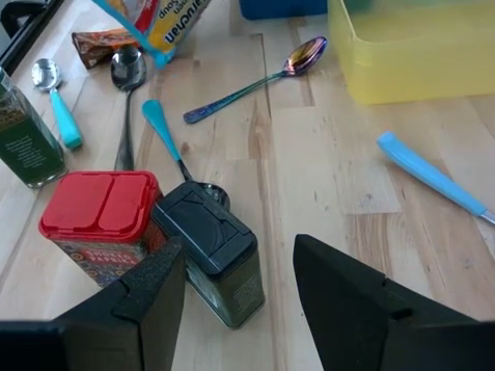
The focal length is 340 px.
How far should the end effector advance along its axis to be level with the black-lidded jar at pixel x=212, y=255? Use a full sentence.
The approach-axis offset between the TCP and the black-lidded jar at pixel x=212, y=255 is 41 millimetres.
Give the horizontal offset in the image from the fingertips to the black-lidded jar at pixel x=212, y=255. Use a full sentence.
With respect to the gripper tips, the lateral displacement of the black-lidded jar at pixel x=212, y=255 is 9 millimetres to the left.
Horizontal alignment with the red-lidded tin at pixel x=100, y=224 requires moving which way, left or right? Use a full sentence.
From the hand's current position, the red-lidded tin at pixel x=100, y=224 is to the left.
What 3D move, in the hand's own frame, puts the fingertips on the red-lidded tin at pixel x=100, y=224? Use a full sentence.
Move 69 millimetres to the left, 24 millimetres down and 67 millimetres forward.
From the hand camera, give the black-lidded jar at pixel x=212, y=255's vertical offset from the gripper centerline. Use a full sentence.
To bring the jaws onto the black-lidded jar at pixel x=212, y=255 vertically in the wrist view, the gripper should travel 27 millimetres down.
